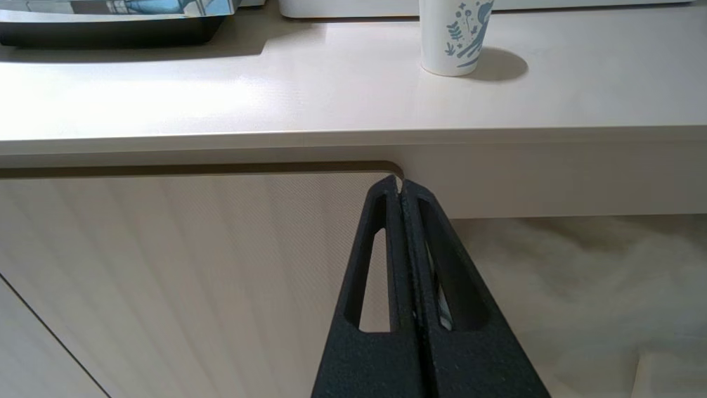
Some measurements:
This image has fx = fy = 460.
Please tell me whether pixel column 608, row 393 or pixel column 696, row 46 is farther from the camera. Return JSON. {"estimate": "pixel column 608, row 393"}
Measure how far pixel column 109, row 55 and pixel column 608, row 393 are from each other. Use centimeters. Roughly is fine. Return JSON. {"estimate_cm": 81}
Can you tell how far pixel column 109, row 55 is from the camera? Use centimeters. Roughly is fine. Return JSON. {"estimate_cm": 47}
